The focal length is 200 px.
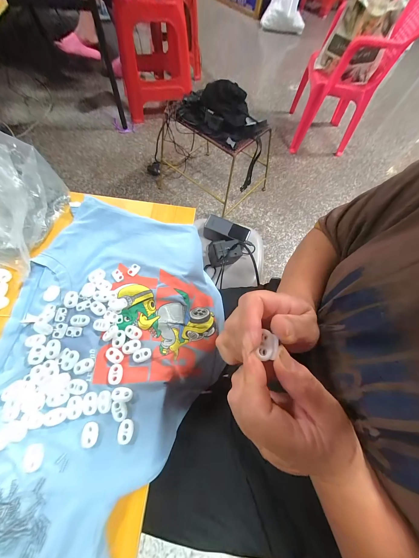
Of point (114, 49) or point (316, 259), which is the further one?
point (114, 49)

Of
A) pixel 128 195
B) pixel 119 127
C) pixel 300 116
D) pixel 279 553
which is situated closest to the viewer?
pixel 279 553

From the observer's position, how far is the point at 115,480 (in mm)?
206

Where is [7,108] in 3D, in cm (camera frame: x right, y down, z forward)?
(-127.5, -107.6, 129.3)

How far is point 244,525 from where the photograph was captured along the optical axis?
0.777ft

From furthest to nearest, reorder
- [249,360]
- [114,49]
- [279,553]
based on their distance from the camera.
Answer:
[114,49] → [279,553] → [249,360]

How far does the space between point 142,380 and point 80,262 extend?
18.9 cm

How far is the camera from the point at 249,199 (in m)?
1.095

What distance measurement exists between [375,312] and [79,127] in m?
1.875

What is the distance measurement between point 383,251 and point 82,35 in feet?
6.844

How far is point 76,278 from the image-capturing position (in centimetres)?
28.7

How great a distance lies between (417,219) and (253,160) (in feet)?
2.655

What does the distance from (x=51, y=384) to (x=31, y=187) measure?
24.3cm

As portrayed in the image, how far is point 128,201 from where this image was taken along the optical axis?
35.9cm

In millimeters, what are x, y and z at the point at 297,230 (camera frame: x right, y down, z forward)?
(446, -245, 1040)

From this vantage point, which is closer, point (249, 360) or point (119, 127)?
point (249, 360)

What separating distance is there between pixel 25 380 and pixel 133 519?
18.1cm

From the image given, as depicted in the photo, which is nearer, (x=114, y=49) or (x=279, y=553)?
(x=279, y=553)

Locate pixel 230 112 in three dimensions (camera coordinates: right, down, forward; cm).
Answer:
(7.5, -60.4, 74.3)

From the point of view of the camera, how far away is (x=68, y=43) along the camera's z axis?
136.3cm

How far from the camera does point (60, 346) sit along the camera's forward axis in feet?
0.825

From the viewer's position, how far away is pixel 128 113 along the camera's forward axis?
145.1 centimetres

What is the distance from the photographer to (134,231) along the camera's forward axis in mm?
325
